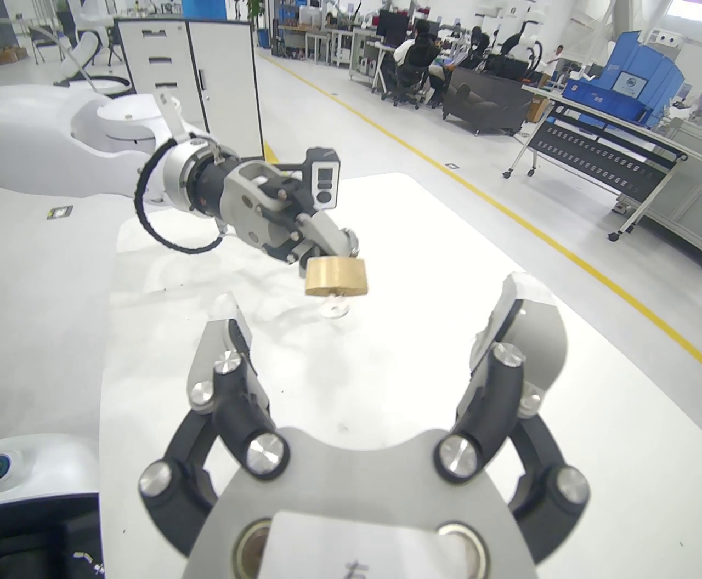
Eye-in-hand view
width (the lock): 0.03 metres
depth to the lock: 0.20 metres
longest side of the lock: 0.05 metres
